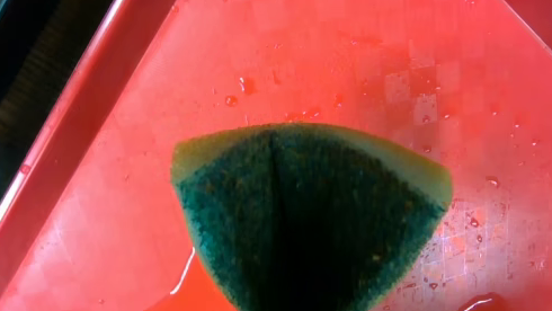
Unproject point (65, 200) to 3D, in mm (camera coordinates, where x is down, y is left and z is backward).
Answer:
(19, 87, -156)

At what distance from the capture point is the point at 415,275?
0.612 ft

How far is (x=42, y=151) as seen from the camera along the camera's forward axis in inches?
5.89

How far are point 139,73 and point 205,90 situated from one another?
26 mm

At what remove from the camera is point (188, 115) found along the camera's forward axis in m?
0.153

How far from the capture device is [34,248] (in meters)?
0.159

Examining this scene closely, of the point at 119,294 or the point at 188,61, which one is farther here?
the point at 119,294

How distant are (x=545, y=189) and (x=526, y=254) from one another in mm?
38

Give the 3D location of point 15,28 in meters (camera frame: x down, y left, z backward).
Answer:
(-0.046, 0.094, -0.139)

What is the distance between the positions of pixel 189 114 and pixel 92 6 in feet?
0.169

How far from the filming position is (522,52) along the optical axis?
0.533ft

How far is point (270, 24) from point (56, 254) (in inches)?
5.25

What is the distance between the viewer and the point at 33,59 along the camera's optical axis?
0.143 meters

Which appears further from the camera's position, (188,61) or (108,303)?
(108,303)

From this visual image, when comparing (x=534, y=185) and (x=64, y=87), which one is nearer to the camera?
(x=64, y=87)

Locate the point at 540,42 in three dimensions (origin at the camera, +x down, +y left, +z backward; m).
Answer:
(-0.052, -0.122, -0.162)

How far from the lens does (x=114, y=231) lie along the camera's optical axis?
162 millimetres

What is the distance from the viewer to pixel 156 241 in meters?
0.166

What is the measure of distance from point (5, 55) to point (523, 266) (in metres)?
0.263

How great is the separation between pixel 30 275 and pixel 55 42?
0.100 m

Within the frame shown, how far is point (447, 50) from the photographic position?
0.519 ft
